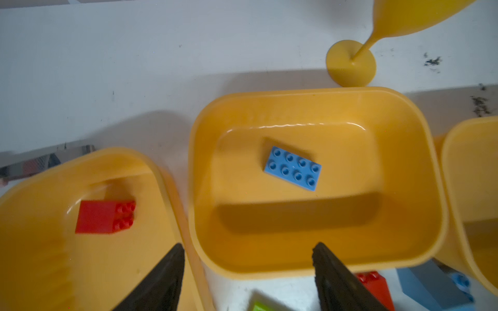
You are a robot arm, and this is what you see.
### To tow the yellow goblet closer to the centre of the photo, which side of it should the rope be tied to, left or right?
left

### To list the yellow goblet after the red brick near [105, 217] when naming things across the image from one edge to the other, which edge, right or left, do you begin at?
left

### To carry the red brick near [105, 217] over to the blue brick near [292, 167], should the arm head toward the right side of the frame?
yes

### Suppose a check flags an error unless the blue brick near [292, 167] sits left of the gripper from the camera's view. Would the check pass?
no

